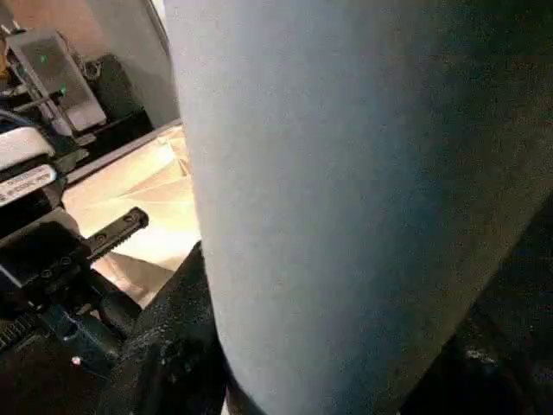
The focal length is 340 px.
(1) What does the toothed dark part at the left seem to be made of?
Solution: Black plastic or metal
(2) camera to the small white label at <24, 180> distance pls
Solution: 19.0 centimeters
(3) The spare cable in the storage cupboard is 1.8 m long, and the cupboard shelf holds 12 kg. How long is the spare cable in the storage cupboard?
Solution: 1.8 m
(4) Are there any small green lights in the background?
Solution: Yes, at the upper left.
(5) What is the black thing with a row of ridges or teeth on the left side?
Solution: It looks like a toothed black finger or jaw of a gripper.
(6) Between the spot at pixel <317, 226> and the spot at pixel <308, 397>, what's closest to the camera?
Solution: the spot at pixel <317, 226>
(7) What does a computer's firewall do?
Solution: It monitors network traffic and blocks connections that its rules don't allow.
